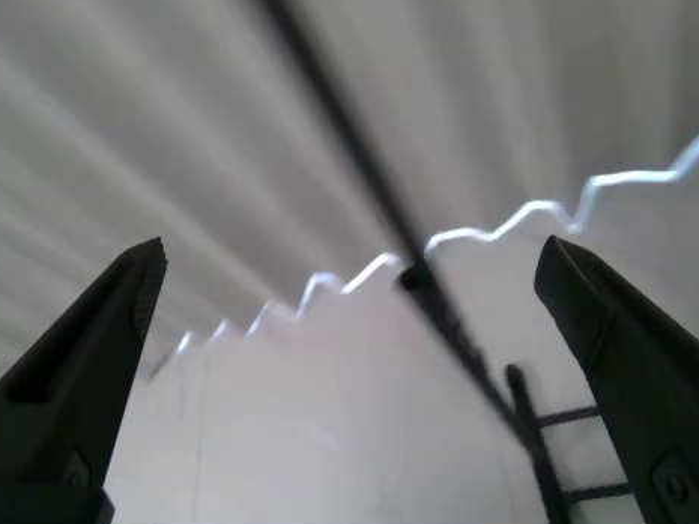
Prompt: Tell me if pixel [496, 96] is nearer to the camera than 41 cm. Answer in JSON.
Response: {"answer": false}

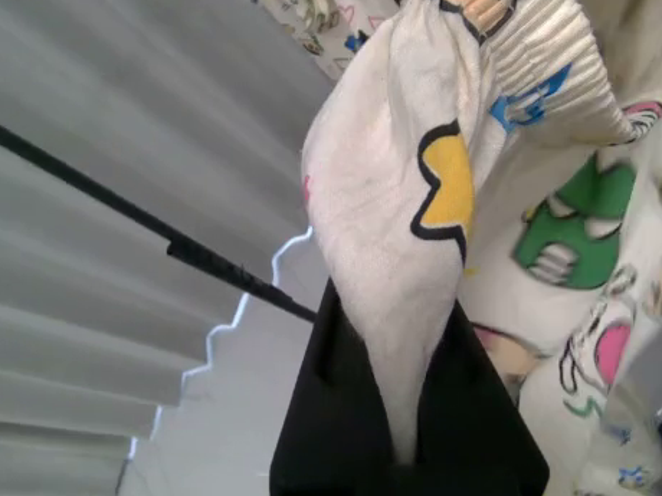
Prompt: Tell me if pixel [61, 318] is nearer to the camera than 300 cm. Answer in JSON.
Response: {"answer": true}

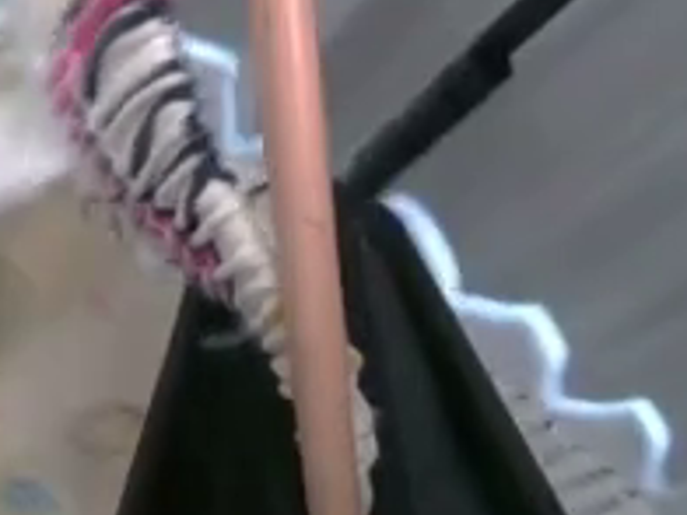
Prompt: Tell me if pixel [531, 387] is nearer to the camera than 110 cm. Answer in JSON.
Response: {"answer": false}

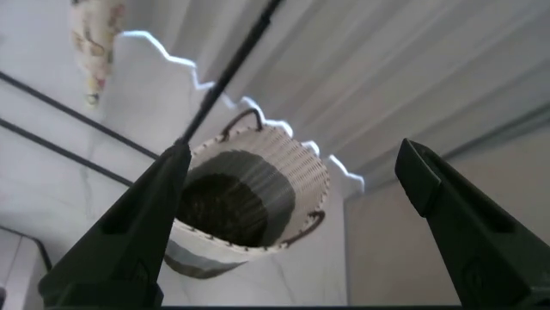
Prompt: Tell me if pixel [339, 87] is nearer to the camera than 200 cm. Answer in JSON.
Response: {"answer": true}

